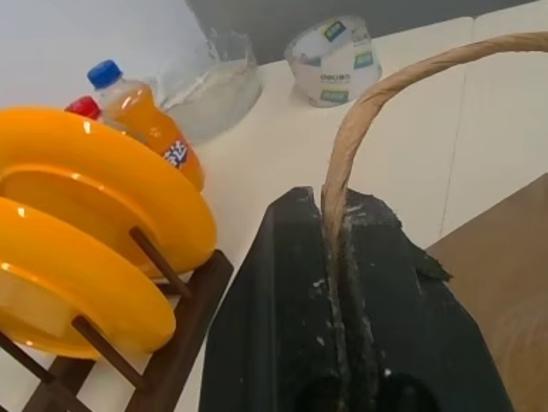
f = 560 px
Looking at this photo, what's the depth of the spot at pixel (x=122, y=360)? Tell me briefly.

Looks like 35.8 centimeters.

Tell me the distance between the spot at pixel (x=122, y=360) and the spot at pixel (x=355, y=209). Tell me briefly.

About 31.2 centimeters.

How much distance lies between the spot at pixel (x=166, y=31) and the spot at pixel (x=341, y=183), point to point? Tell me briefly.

Looks like 72.9 centimeters.

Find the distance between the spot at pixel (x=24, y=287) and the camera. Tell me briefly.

31.3 centimeters, roughly.

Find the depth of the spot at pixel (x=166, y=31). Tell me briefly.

About 75.6 centimeters.

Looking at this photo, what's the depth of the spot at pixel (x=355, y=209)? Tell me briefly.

Roughly 8.0 centimeters from the viewpoint.

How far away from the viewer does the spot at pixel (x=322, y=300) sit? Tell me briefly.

6.5 centimeters from the camera.

